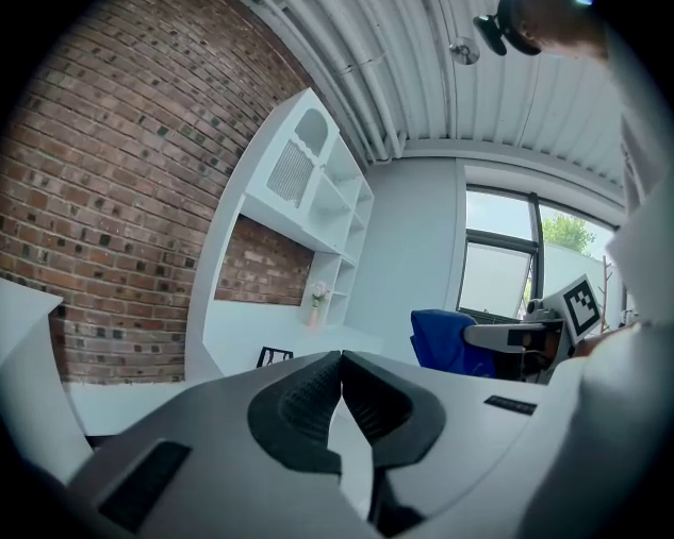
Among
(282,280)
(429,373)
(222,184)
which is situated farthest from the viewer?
(282,280)

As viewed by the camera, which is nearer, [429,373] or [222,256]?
[429,373]

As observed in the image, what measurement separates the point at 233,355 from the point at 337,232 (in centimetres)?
91.0

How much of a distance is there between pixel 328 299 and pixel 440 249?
1077 millimetres

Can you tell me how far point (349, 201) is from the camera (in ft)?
3.611

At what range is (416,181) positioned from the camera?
1.495 m

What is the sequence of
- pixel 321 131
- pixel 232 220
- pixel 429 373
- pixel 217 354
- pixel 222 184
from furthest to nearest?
pixel 321 131 > pixel 222 184 > pixel 232 220 > pixel 217 354 > pixel 429 373

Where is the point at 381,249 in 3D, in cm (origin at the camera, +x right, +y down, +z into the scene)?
(42.2, -19.2, 148.2)

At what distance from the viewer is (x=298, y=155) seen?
0.608 m

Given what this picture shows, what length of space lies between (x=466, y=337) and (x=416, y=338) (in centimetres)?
7.0

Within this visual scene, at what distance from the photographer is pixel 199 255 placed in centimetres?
61.2

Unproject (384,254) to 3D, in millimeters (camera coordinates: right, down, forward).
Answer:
(446, -140, 1459)

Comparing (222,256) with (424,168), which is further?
(424,168)

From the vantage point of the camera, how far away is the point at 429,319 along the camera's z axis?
0.206 metres

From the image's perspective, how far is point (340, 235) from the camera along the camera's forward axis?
107.3 cm

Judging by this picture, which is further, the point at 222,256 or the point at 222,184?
the point at 222,184

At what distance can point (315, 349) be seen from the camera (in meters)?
0.662

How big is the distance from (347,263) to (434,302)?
0.803 m

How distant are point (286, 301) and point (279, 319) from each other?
205 millimetres

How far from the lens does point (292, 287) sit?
116.1cm

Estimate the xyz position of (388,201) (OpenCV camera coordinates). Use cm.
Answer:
(53.4, -71.8, 157.3)

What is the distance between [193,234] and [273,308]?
593 millimetres

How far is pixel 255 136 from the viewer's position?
0.621 m
